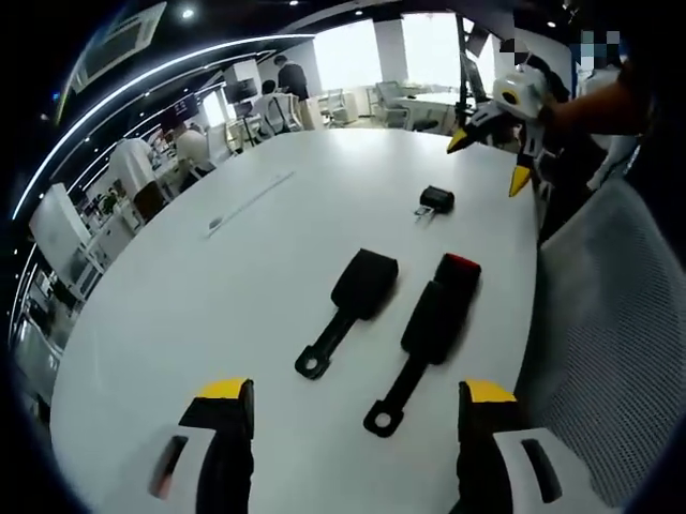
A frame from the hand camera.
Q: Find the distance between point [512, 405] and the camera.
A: 66 millimeters
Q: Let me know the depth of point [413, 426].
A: 165 millimeters
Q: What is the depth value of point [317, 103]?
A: 2758 millimeters
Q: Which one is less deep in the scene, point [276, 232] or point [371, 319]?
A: point [371, 319]
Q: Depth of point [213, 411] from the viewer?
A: 65 millimeters
